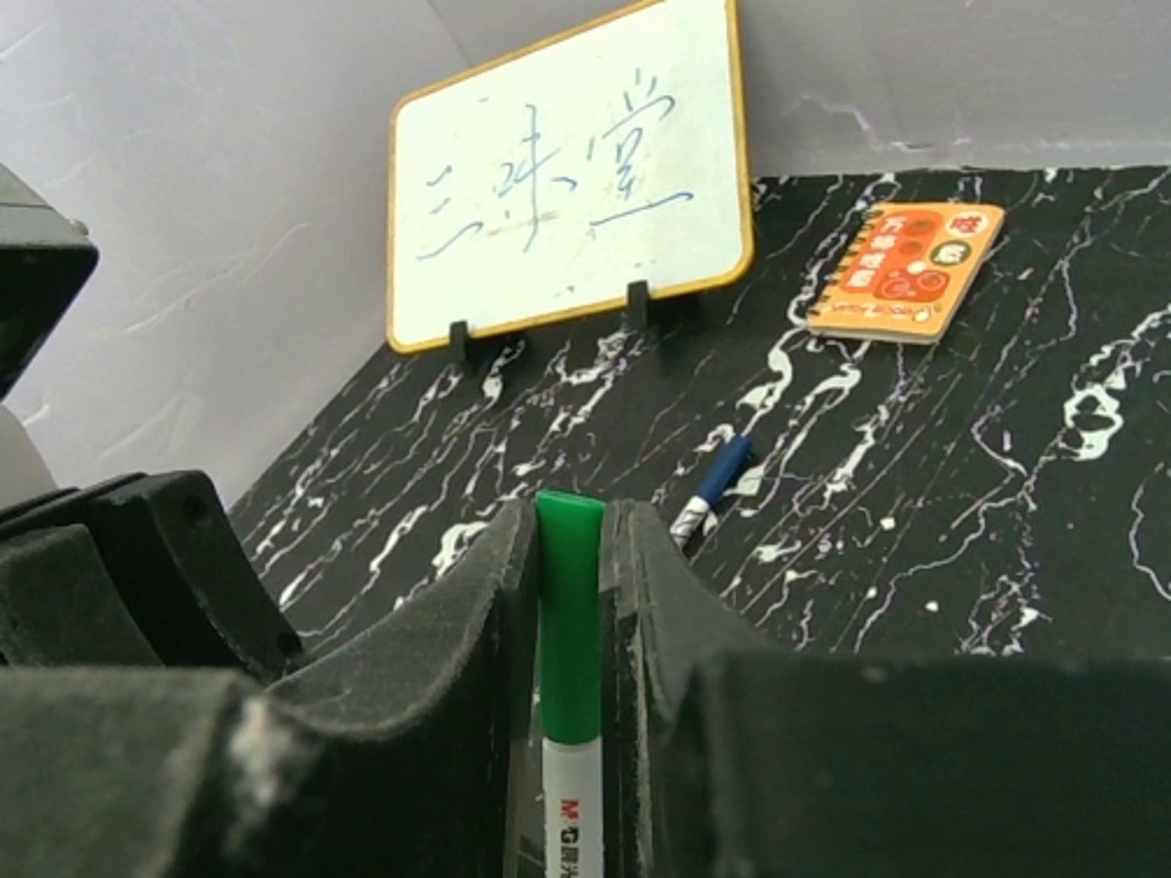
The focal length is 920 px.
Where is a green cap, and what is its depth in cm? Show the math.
Location: (569, 520)
Opposite edges: (570, 494), (570, 744)
Span in pixels = 744 - 494 = 250 px
Actual span: about 4.2 cm
Depth = focal length * actual span / span in pixels = 920 * 4.2 / 250 = 15.5 cm
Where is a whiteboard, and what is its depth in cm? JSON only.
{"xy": [569, 171], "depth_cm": 63.0}
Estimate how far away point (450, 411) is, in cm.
65.1
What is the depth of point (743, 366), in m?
0.53
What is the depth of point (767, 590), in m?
0.41
